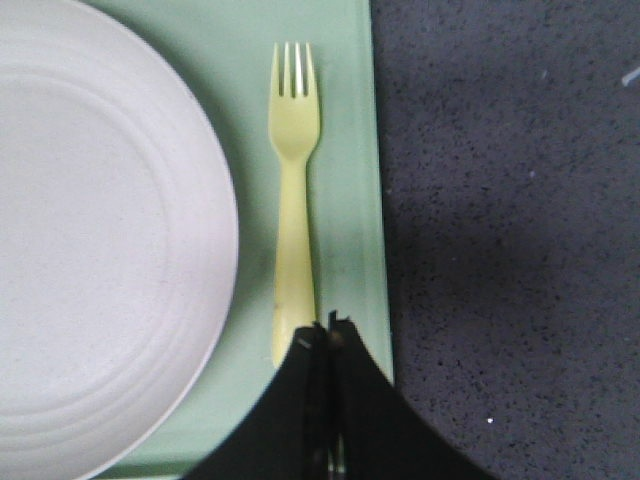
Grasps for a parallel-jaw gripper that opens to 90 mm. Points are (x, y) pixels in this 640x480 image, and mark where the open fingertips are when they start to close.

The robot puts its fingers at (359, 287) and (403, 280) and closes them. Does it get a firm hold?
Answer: Yes

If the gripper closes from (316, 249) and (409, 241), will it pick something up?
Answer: No

